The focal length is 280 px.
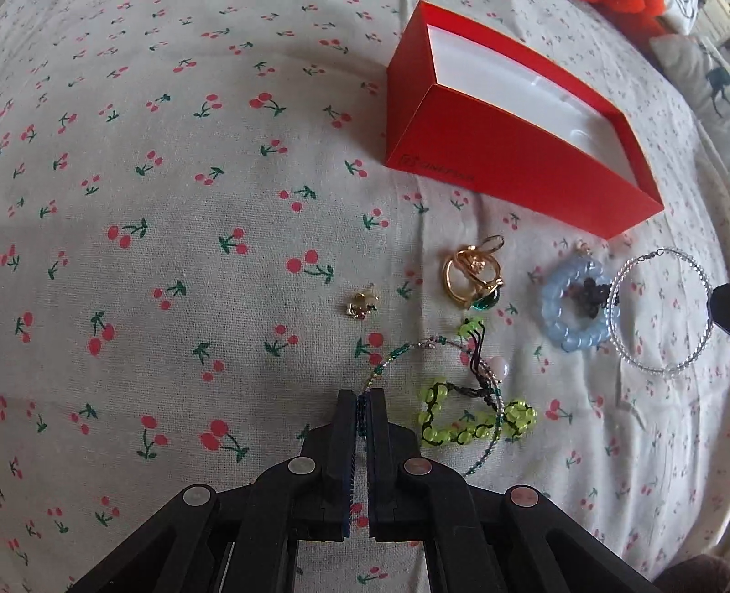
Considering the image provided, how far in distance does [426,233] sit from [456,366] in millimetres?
62

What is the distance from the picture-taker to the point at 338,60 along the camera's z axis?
0.532ft

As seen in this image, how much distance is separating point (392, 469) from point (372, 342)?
6.1 cm

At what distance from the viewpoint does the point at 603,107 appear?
17.2 cm

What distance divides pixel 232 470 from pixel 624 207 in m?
0.249

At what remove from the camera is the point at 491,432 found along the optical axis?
13.6 cm

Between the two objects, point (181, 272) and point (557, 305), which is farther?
point (557, 305)

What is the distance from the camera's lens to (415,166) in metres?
0.154

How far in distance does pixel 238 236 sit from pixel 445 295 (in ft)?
0.303

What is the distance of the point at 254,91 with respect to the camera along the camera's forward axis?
13.9 centimetres

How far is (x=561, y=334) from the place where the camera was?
0.162m

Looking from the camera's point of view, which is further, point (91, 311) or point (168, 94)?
point (168, 94)

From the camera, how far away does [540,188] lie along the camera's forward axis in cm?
15.8

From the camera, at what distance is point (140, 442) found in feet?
0.322

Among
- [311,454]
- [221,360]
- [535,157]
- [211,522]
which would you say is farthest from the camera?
[535,157]

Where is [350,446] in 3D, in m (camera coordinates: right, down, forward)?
(-0.004, 0.038, 0.087)

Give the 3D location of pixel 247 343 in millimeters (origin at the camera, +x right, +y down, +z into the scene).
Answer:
(-44, 13, 120)
